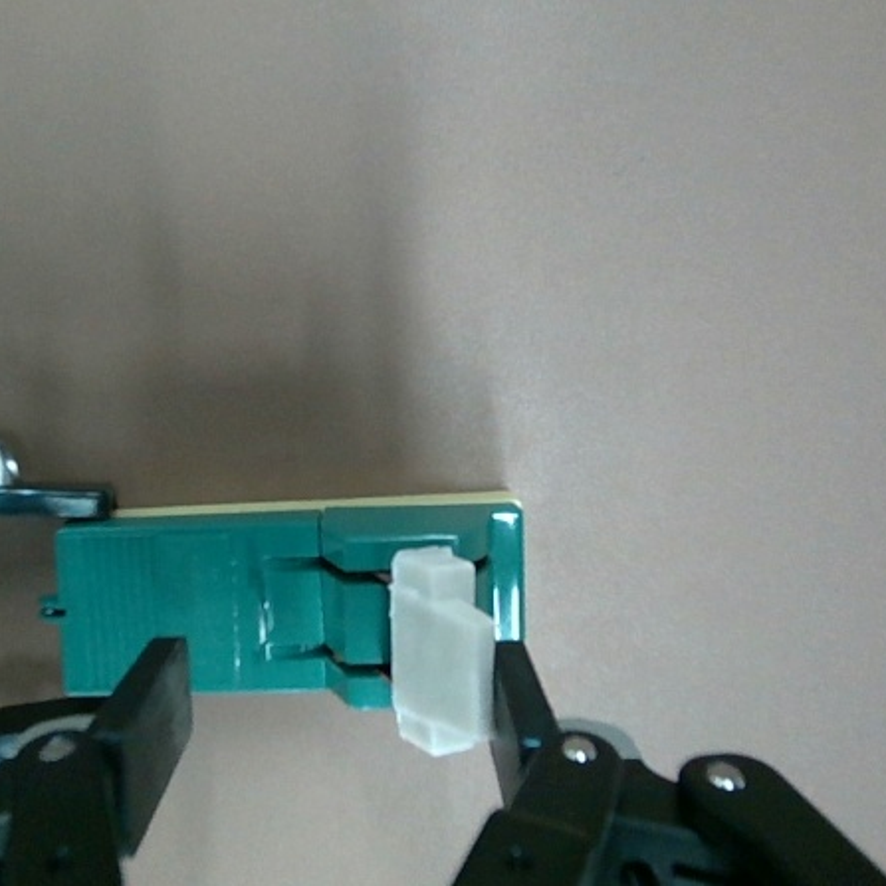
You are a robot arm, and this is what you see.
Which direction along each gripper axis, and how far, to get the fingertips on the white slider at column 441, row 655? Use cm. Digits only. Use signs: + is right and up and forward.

(+2.3, +1.3, -1.0)

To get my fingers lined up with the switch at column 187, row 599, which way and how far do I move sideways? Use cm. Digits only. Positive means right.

-3.7

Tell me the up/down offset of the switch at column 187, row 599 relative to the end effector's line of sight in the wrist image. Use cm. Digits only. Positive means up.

+1.0

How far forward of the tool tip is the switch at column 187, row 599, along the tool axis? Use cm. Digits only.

2.9

